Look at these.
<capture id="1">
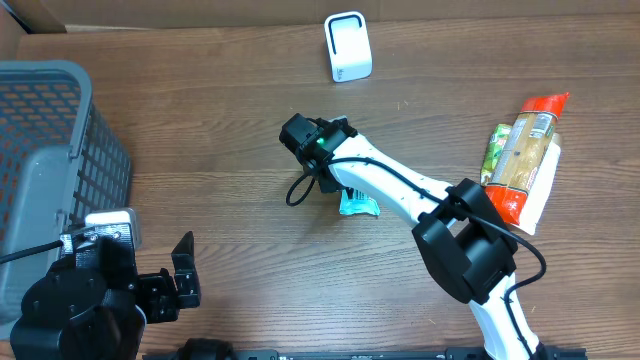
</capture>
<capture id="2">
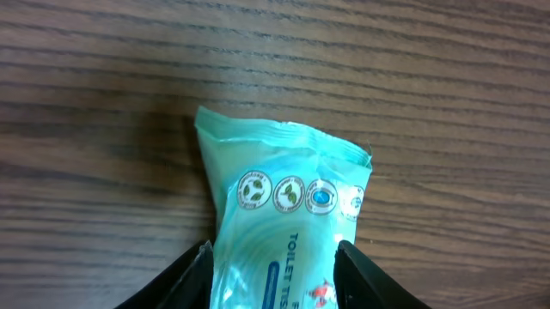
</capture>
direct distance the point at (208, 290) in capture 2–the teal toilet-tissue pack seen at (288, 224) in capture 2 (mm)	36
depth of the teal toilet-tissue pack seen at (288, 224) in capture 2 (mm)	107
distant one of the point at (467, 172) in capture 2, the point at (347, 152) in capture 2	point at (467, 172) in capture 2
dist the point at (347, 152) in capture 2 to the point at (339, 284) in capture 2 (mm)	64
